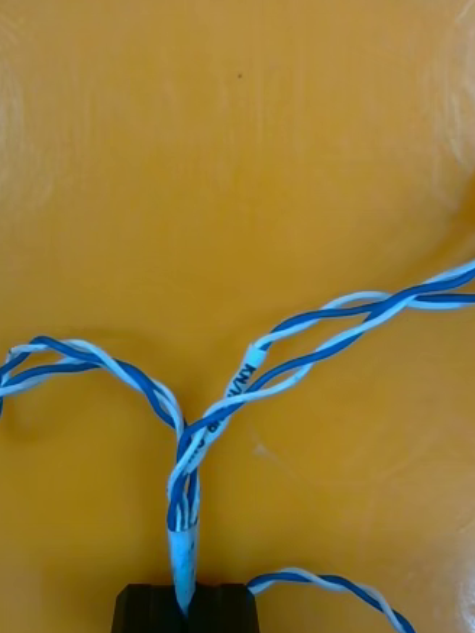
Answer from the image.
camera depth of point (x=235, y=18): 8.5 cm
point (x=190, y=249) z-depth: 9.2 cm
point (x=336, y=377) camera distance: 9.8 cm
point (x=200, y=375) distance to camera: 9.6 cm
